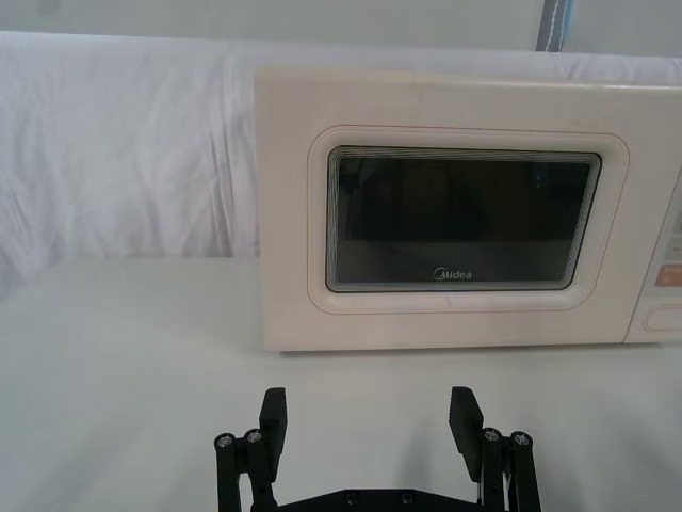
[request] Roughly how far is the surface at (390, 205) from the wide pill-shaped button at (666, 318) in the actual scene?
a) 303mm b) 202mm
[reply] a
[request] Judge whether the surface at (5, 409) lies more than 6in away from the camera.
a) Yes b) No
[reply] a
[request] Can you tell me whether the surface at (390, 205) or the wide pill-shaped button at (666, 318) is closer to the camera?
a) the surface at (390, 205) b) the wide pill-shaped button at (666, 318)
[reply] a
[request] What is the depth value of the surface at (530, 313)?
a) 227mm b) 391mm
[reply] b
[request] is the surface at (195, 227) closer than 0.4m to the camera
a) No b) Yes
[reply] a
